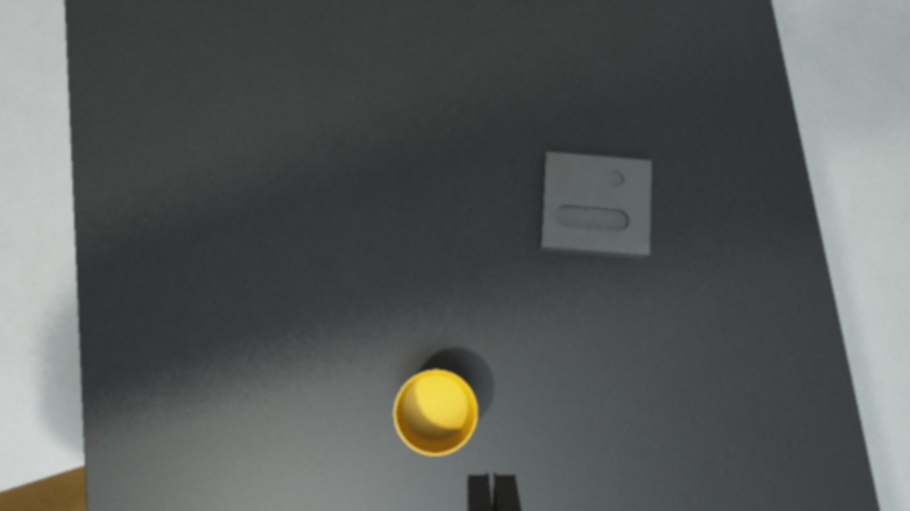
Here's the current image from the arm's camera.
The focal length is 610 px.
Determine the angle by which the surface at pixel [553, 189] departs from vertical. 89°.
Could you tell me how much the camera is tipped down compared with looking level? 80°.
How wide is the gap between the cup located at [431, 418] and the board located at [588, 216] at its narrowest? 4.4 inches.
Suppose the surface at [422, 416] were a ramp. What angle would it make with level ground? 0°.
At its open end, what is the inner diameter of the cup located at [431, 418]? 2.1 inches.
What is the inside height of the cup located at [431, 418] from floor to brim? 1.4 inches.
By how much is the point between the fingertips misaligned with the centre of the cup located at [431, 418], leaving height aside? 0.4 inches.
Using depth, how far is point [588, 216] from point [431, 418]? 7.4 inches.
